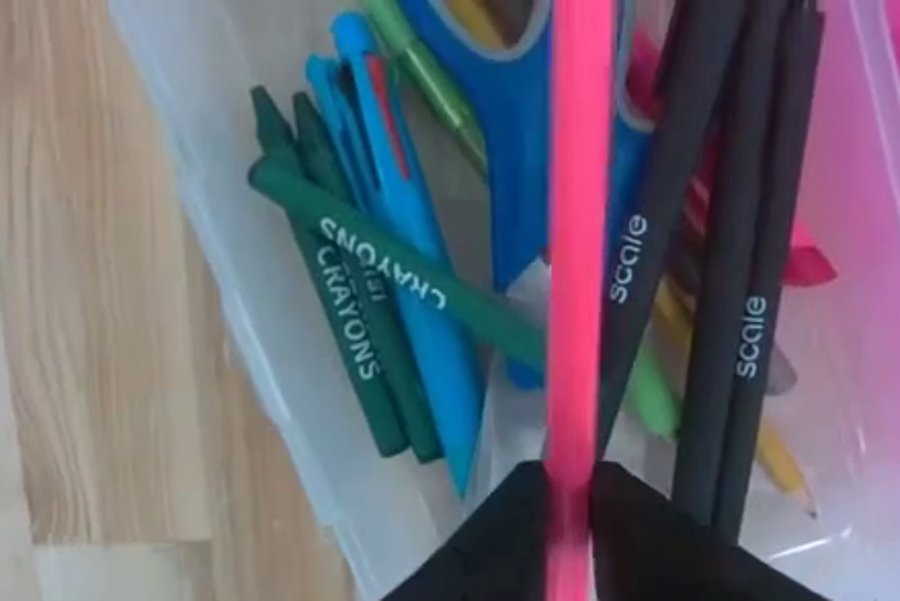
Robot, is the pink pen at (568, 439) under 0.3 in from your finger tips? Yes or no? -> No.
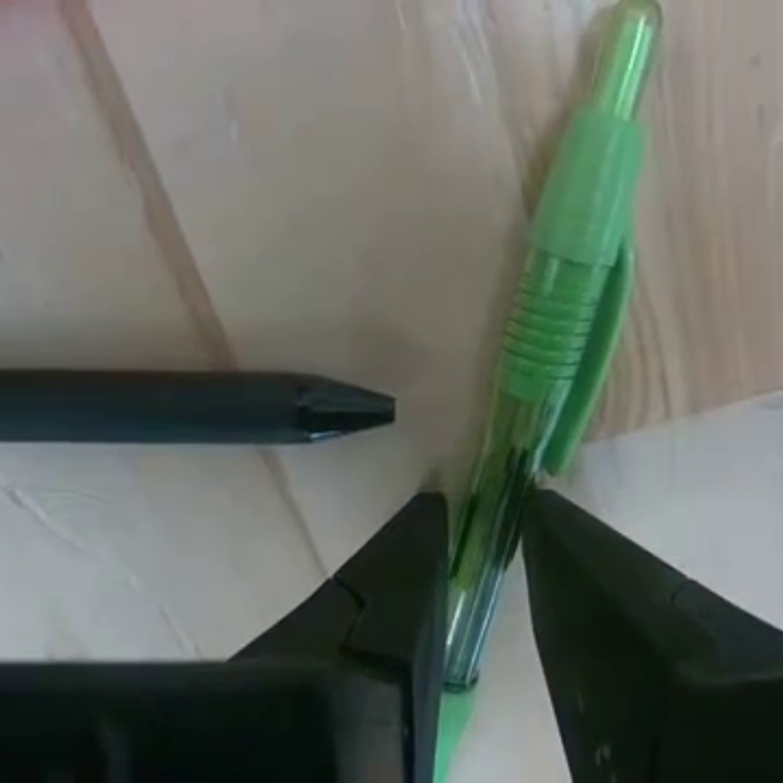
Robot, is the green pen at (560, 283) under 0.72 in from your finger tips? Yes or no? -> No.
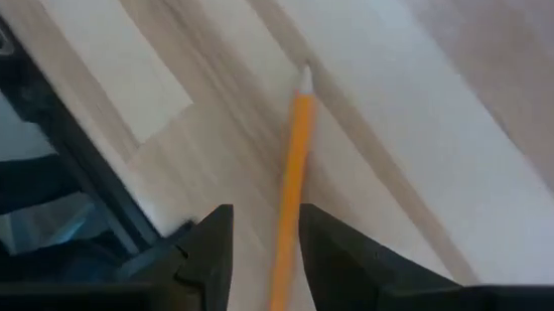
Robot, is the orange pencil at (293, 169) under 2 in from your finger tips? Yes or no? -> Yes.
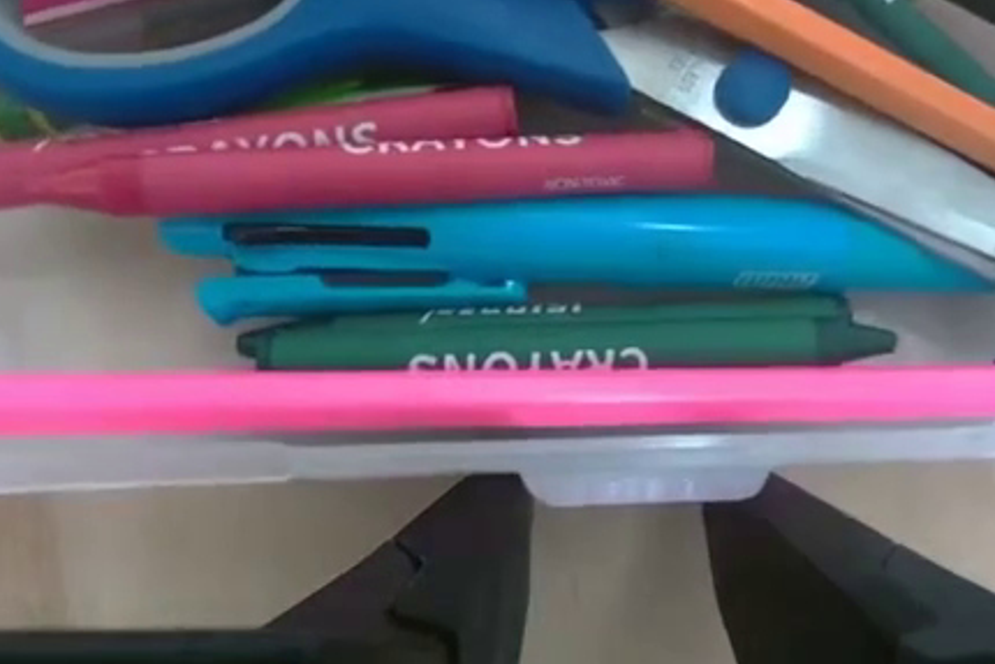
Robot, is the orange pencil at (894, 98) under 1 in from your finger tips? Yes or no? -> No.
